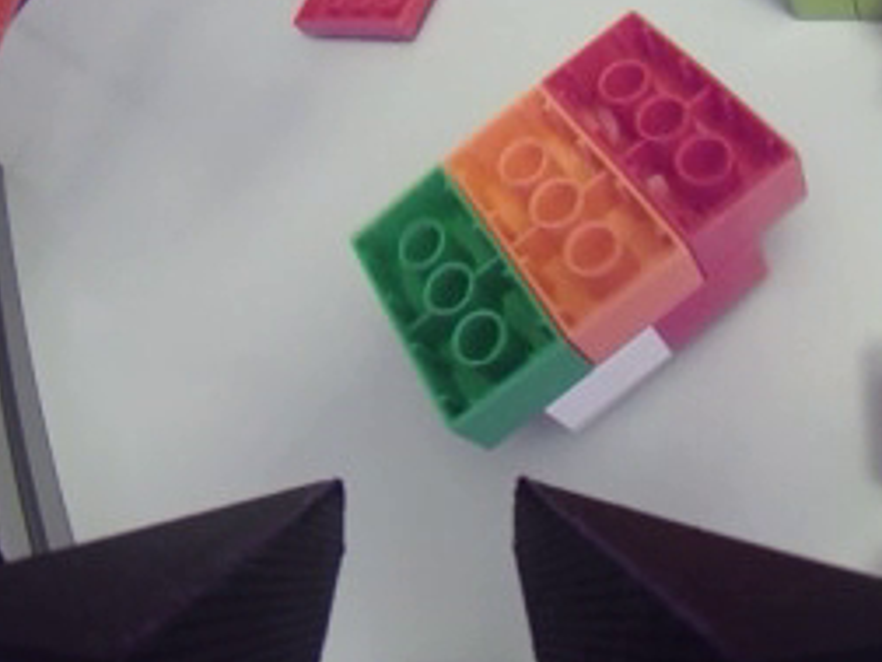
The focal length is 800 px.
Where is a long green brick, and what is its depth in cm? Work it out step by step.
Pixel: (498, 366)
Opposite edges: (409, 349), (513, 271)
Span in the image = √((513 - 409)² + (349 - 271)²) = 130 px
True span ≈ 2.8 cm
Depth = focal length × true span / span in the image = 800 × 2.8 / 130 = 17.2 cm
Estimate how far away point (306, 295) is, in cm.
27.4
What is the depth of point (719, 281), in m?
0.168
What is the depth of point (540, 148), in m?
0.167
